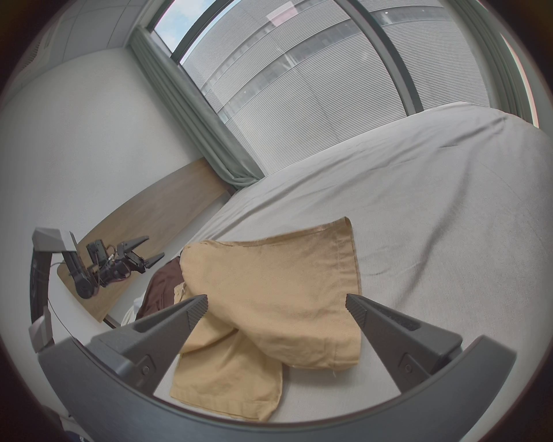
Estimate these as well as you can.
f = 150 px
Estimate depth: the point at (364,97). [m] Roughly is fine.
0.75 metres
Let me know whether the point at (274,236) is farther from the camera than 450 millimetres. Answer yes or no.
no
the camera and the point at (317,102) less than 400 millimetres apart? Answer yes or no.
no
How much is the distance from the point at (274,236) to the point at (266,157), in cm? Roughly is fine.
111 centimetres
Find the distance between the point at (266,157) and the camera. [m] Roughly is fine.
1.28 metres
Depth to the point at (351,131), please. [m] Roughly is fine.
0.92 metres
